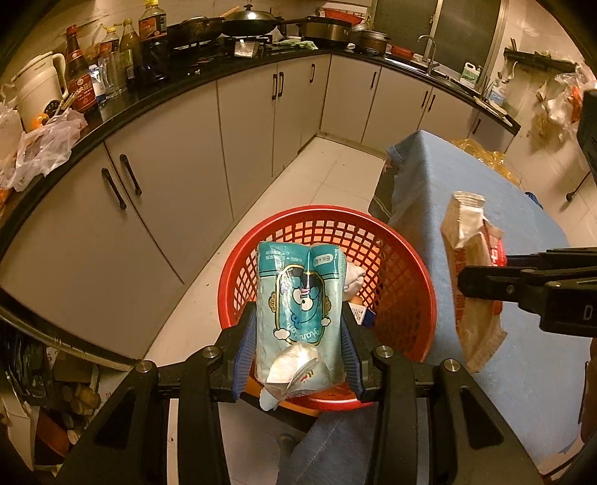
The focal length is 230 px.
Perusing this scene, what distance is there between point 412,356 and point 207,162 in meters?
0.759

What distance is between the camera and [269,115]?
2.966 ft

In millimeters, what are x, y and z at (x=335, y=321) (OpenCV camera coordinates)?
(19, 35, 103)

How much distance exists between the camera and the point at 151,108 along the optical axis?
1.238ft

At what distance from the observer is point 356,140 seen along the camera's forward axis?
1.611 meters

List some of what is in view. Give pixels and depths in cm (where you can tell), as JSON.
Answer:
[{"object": "wok", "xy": [250, 20]}, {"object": "black counter", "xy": [209, 76], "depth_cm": 47.4}, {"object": "red basket", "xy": [407, 310], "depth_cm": 21.3}, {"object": "teal tissue pack", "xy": [299, 299], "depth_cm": 10.7}, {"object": "white kettle", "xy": [36, 89]}]

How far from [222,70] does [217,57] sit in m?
0.183

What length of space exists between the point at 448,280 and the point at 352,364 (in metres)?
0.202

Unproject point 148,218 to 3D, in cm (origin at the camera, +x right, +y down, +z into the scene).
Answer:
(-41.6, -8.0, 54.4)

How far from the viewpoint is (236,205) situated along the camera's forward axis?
1028 mm

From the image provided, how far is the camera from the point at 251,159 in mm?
964

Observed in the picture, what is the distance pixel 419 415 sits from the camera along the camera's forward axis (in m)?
0.134

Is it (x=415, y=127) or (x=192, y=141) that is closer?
(x=192, y=141)

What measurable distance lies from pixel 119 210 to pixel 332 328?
0.571 metres

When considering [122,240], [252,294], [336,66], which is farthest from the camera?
[336,66]

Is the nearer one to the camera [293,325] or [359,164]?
[293,325]

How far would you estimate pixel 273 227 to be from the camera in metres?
0.235

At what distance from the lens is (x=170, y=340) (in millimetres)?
774
